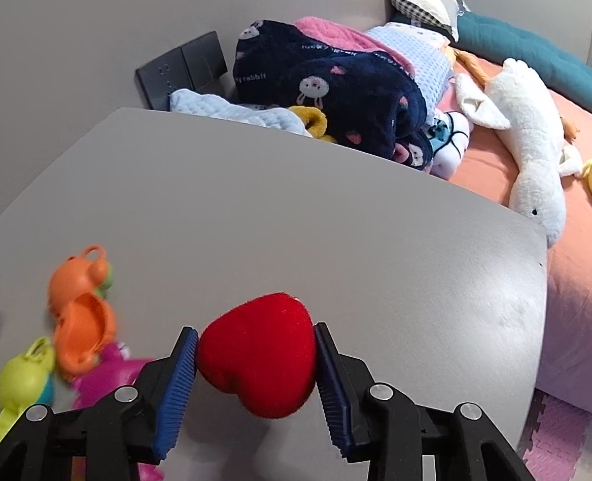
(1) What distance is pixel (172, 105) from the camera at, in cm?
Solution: About 40.6 cm from the camera.
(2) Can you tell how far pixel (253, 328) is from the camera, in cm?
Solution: Estimated at 10.4 cm.
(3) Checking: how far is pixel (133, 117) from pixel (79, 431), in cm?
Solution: Somewhere around 36.4 cm.
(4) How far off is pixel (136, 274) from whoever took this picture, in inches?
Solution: I'd estimate 7.1 in.
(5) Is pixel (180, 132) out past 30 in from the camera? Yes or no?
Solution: No
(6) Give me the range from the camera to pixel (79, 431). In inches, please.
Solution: Roughly 2.1 in from the viewpoint.
